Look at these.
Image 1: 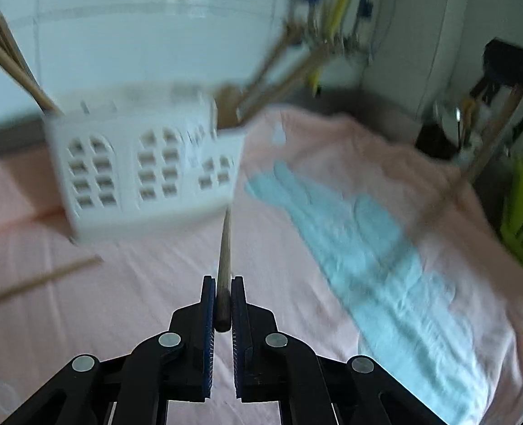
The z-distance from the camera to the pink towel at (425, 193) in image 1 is 444 millimetres.
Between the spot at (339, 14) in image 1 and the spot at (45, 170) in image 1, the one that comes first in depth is the spot at (45, 170) in image 1.
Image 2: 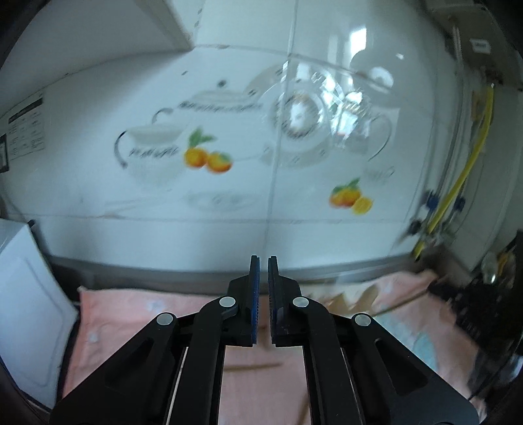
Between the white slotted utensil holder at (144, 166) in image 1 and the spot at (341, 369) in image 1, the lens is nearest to the spot at (341, 369) in image 1.
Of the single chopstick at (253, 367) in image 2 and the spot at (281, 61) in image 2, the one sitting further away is the single chopstick at (253, 367) in image 2.
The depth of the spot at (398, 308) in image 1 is 268 millimetres.
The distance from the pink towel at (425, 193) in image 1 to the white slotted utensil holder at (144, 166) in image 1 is 457 millimetres.
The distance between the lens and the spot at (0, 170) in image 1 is 195 millimetres.
